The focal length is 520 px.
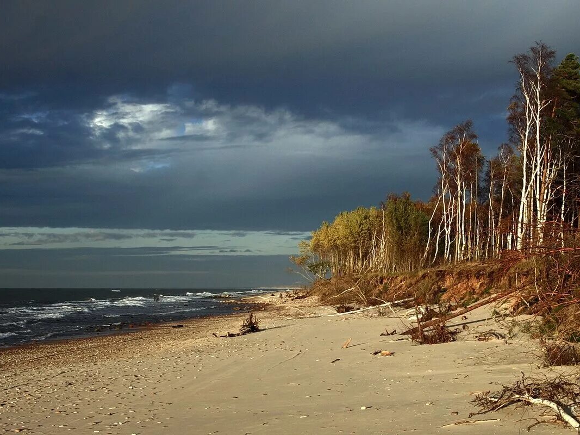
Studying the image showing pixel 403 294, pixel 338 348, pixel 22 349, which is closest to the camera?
pixel 338 348

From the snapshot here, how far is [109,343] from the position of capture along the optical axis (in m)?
22.4

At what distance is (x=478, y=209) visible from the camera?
4752cm

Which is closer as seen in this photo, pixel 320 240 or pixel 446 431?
pixel 446 431

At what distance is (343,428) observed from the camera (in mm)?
6206

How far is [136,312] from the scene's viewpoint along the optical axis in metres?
47.8

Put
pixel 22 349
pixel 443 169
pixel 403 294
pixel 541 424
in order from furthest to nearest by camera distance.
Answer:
pixel 443 169 → pixel 403 294 → pixel 22 349 → pixel 541 424

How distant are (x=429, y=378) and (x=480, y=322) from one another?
5.45 metres

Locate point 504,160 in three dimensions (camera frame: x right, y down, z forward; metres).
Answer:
(16.21, -4.33, 39.55)

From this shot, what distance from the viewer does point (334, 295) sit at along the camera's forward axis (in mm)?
31997

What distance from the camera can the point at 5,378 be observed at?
521 inches

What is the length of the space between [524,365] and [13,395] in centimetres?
969

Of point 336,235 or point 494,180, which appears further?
point 336,235

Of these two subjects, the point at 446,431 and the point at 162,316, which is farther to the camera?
the point at 162,316

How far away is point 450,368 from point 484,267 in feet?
37.3

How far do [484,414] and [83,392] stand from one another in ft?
24.8

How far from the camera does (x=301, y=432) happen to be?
6215 mm

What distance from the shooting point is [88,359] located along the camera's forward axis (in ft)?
54.6

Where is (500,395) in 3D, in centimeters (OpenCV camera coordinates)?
(243, 205, 603)

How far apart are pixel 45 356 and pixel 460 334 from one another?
1415 centimetres

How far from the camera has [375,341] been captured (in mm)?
13377

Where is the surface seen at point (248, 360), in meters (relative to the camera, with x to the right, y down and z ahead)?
(-1.03, 3.51, 12.85)

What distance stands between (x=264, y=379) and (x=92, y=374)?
15.7 ft
